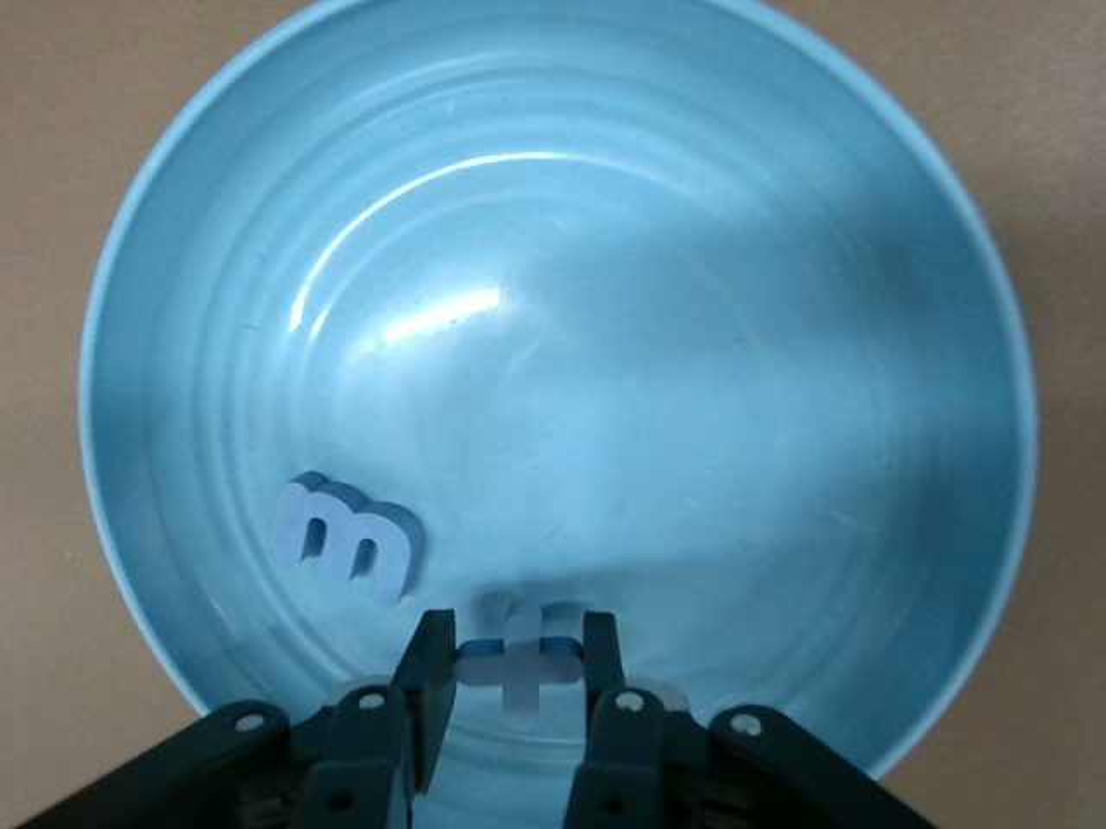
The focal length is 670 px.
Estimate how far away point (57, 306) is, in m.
0.17
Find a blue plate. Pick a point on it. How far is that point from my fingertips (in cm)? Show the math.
Where the fingertips would meet: pixel (516, 675), depth ~ 16.4 cm
Blue plate: pixel (609, 284), depth ~ 14.9 cm
Forward = object depth - fingertip depth = 14.9 - 16.4 = -1.5 cm
Right of the fingertips ~ 2.2 cm
Down from the fingertips ~ -9.3 cm
Total distance = sqrt(forward**2 + right**2 + down**2) = sqrt((-1.5)**2 + 2.2**2 + (-9.3)**2) = 9.7 cm
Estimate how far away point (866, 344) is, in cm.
14.0
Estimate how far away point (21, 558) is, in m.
0.19
